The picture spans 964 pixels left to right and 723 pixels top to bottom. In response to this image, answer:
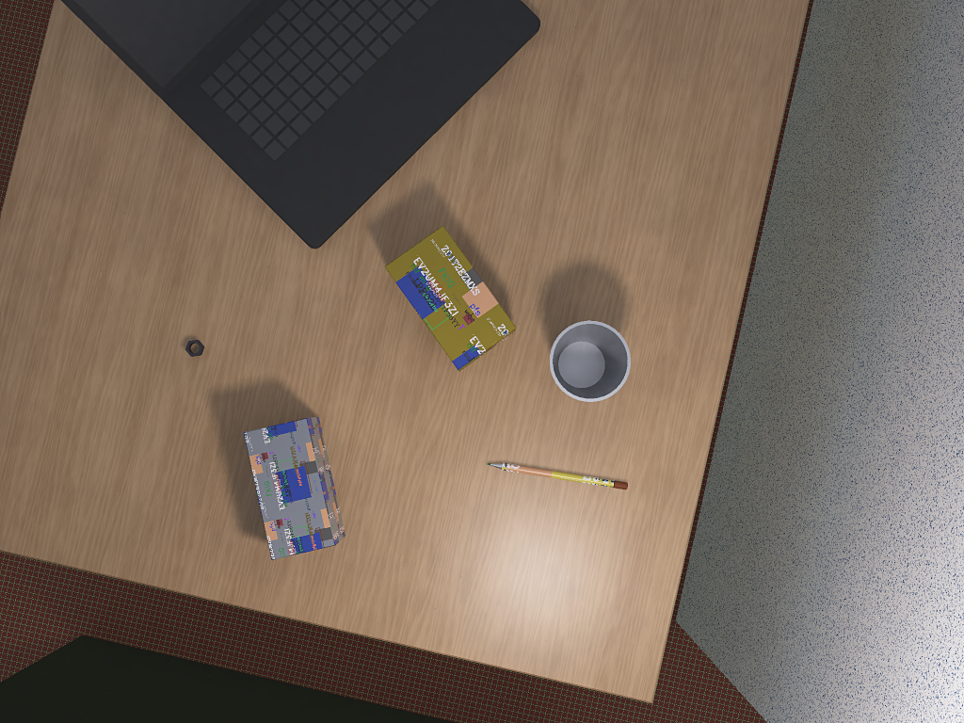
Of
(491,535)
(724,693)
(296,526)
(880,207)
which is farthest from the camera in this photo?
(724,693)

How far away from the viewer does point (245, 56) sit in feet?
3.76

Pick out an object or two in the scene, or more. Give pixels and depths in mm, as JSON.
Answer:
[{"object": "cup", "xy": [589, 361], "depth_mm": 1143}]

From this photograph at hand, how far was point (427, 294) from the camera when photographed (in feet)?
3.55

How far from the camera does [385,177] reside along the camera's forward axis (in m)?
1.14

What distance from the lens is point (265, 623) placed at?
178.8cm

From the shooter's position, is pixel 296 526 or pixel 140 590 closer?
pixel 296 526

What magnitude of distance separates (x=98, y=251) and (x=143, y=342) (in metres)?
0.11

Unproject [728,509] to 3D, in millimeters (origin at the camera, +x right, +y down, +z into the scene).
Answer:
(360, 217, 1611)

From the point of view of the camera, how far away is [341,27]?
114.7 cm

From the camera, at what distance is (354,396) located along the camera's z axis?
1.15 m

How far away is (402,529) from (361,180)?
0.36 metres

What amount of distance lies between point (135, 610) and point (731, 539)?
95.5 centimetres

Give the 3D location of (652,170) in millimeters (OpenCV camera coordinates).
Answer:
(179, -200, 1155)

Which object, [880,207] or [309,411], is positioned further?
[880,207]

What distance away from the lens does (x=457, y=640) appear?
1135 mm

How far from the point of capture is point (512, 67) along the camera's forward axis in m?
1.16

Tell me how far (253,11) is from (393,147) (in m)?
0.20
